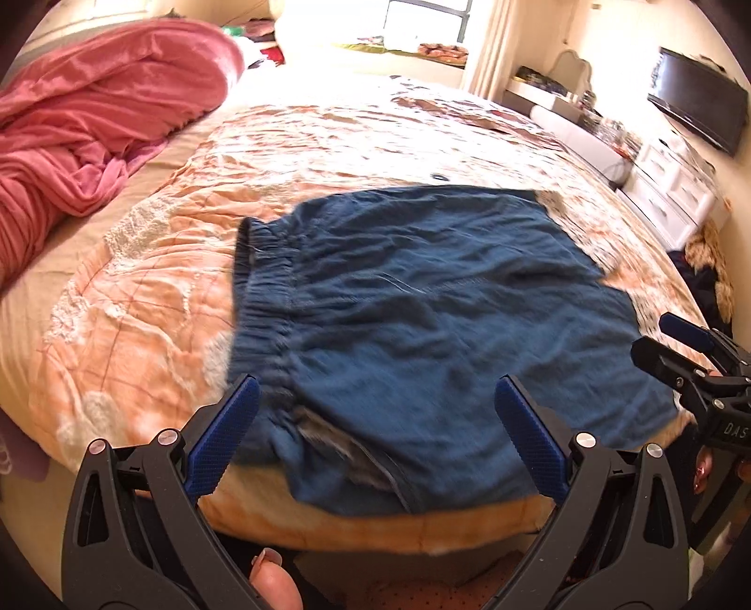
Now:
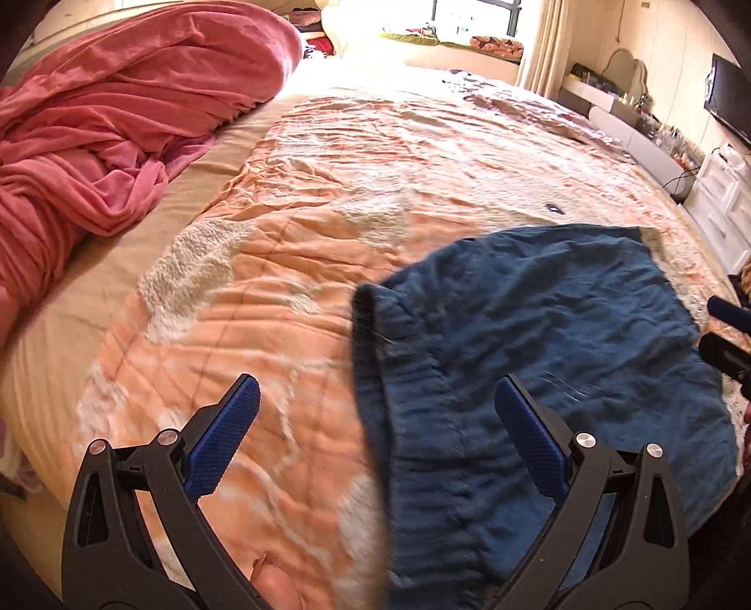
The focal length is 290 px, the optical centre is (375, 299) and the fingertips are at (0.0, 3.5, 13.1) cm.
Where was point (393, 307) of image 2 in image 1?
[262, 229]
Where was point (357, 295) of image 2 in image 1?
[241, 225]
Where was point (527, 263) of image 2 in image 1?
[381, 204]
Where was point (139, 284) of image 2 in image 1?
[106, 234]
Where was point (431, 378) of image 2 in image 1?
[281, 269]
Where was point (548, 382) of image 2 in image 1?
[386, 280]
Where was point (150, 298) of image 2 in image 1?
[112, 245]
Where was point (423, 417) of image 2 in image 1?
[268, 287]
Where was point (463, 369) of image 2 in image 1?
[304, 263]
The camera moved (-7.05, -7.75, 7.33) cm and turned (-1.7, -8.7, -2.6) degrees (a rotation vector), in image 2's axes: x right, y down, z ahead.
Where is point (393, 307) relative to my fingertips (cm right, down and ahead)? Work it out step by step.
In image 1: (262, 229)
Lens distortion: too large to triangulate
Depth: about 17.9 cm
Right of the camera = (x - centre x) * depth / focal length = (393 - 375) * 17.9 / 290 = 1.1 cm
Down from the camera = (y - centre y) * depth / focal length = (307 - 299) * 17.9 / 290 = 0.5 cm
Offset = (right, down, depth) - fingertips = (1.1, 0.5, 17.9) - (0.0, 3.5, 13.1) = (1.1, -3.0, 4.8) cm
Between the fingers? no
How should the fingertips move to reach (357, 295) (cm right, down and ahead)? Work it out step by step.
In image 1: (241, 225)
Lens distortion: too large to triangulate
Depth: about 18.0 cm
Right of the camera = (x - centre x) * depth / focal length = (357 - 375) * 18.0 / 290 = -1.1 cm
Down from the camera = (y - centre y) * depth / focal length = (295 - 299) * 18.0 / 290 = -0.2 cm
Offset = (right, down, depth) - fingertips = (-1.1, -0.2, 18.0) - (0.0, 3.5, 13.1) = (-1.1, -3.7, 4.9) cm
Between the fingers? no
